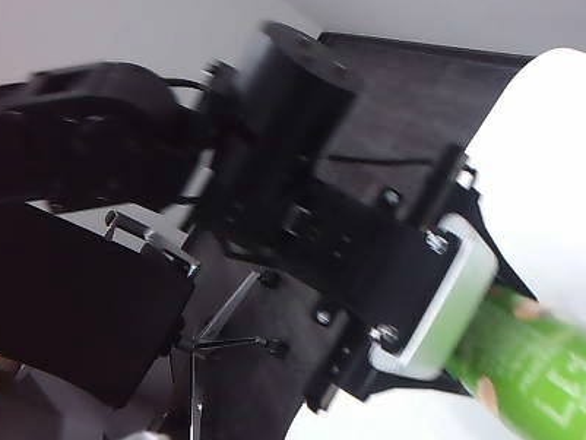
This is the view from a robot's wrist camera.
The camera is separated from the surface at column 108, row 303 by 1709 millimeters.
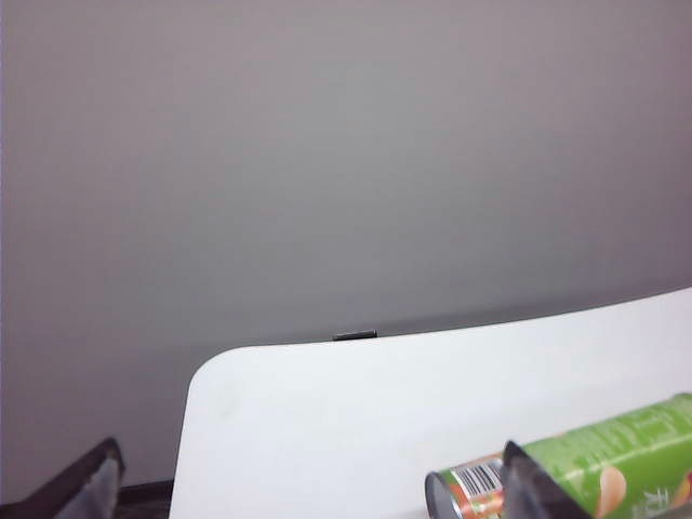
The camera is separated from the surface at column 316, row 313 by 888 millimeters.
